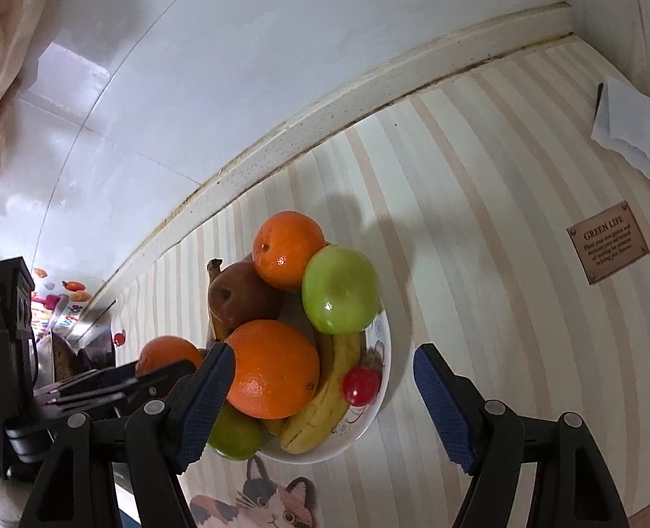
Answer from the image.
Question: Where along the depth axis is the white ceramic plate at <385, 352>, counting from the camera? Give it in centimeters.
Answer: 20.3

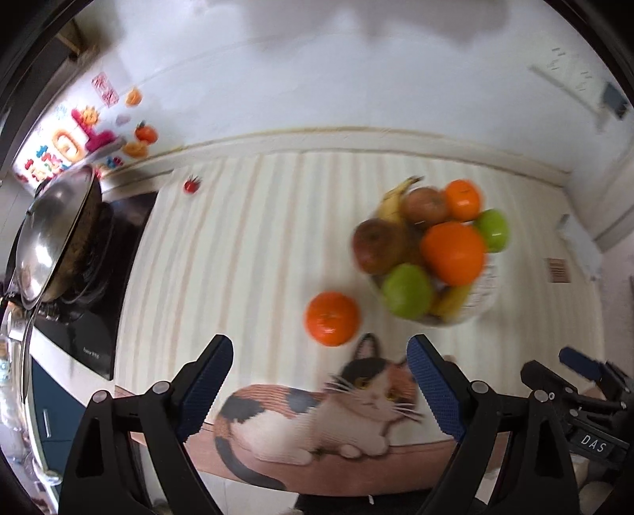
Question: Where along the depth axis is the white fruit bowl at <481, 300>, counting from the camera? Give it in centimeters.
Answer: 27.3

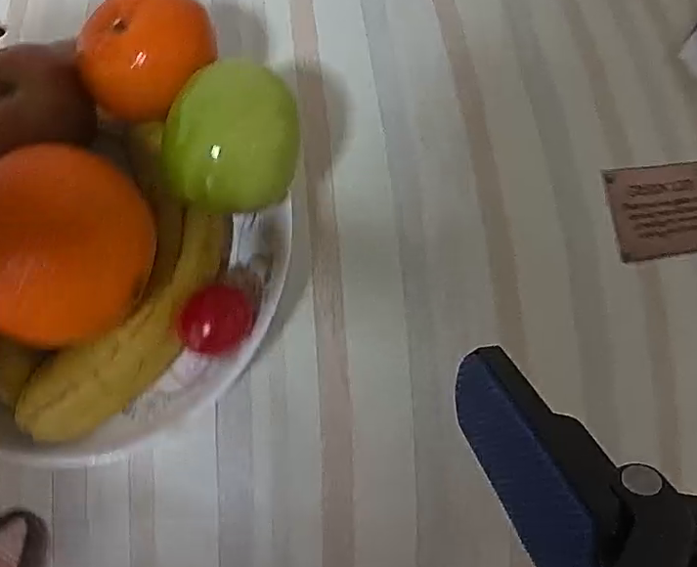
Question: Where along the depth axis is pixel <436, 306>, counting from the camera? Give it in centimeters.
Answer: 27.4

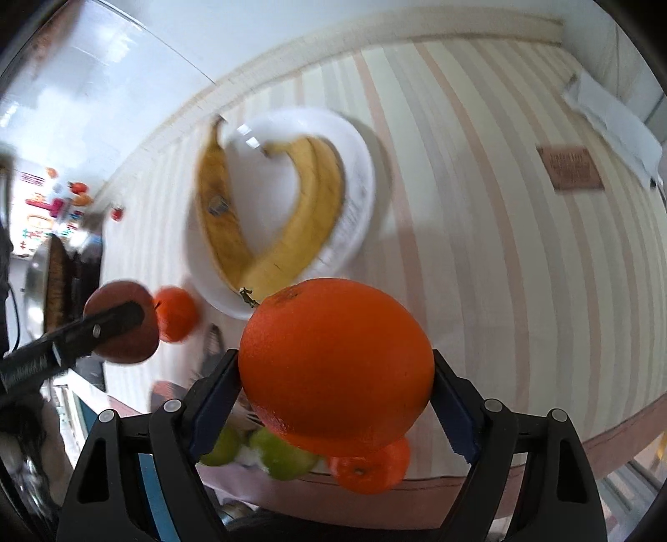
Question: Where along the depth axis is the flowered white plate at <358, 183>, counting from the camera? Give it in centimeters.
Answer: 19.3

